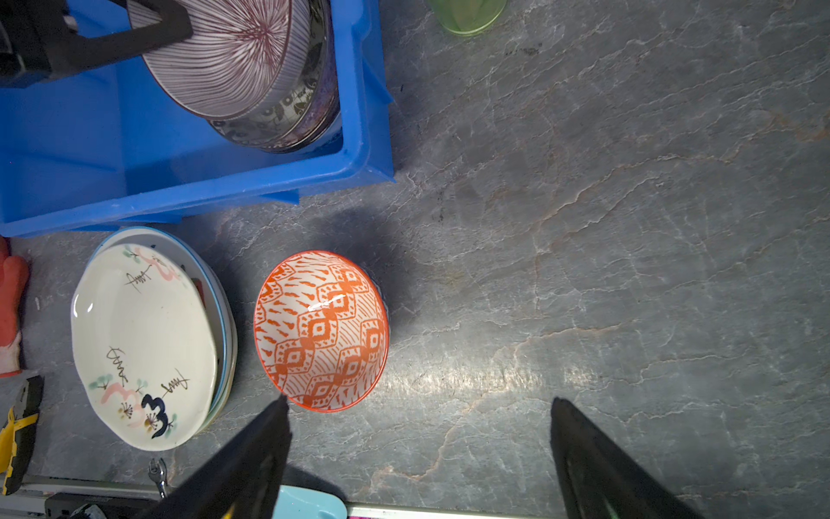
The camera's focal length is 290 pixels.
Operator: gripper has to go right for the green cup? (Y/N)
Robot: Y
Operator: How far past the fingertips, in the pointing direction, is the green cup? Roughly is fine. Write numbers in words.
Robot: Two hundred eleven millimetres
